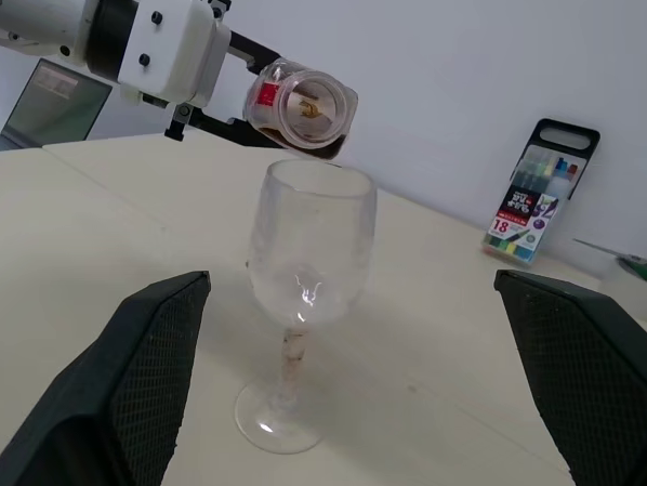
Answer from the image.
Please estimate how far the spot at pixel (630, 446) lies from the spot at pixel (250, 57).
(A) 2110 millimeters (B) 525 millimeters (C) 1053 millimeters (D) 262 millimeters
(D)
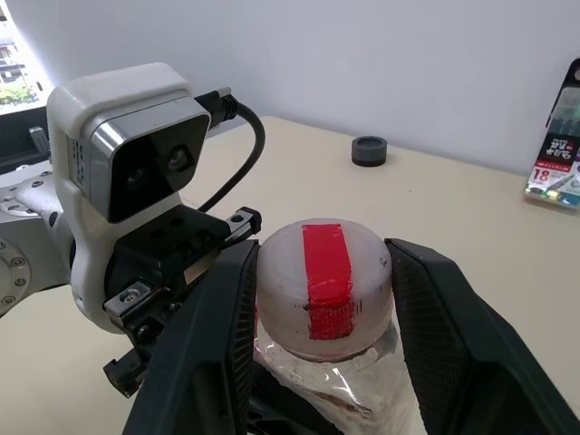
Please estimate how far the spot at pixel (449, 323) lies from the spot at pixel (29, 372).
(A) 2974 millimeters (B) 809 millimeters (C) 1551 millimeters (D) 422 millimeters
(D)
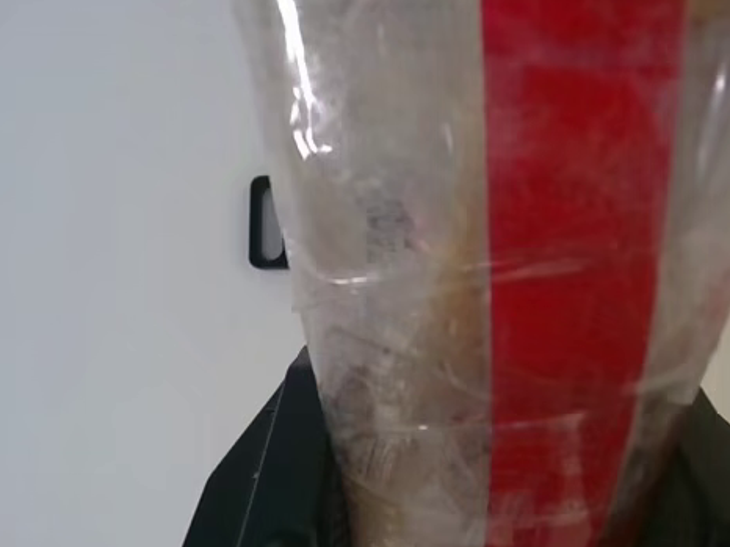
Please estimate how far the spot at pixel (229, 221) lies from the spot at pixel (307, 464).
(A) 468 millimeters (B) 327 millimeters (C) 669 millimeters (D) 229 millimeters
(A)
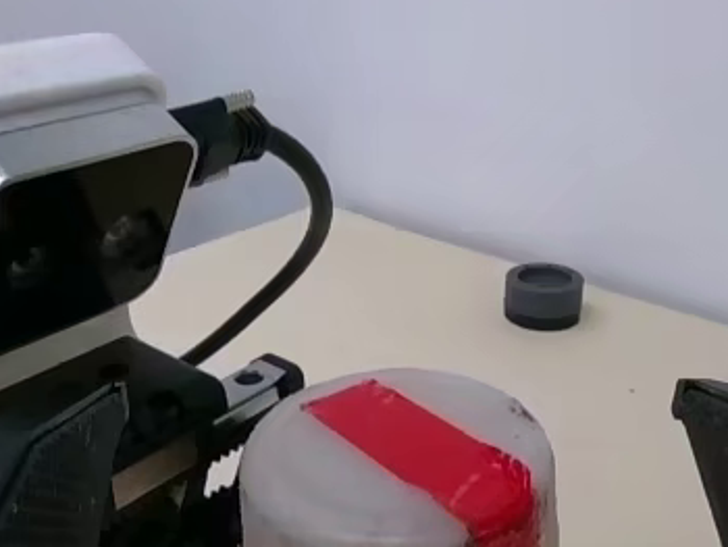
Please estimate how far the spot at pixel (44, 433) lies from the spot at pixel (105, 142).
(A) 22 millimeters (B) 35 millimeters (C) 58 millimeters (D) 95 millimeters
(C)
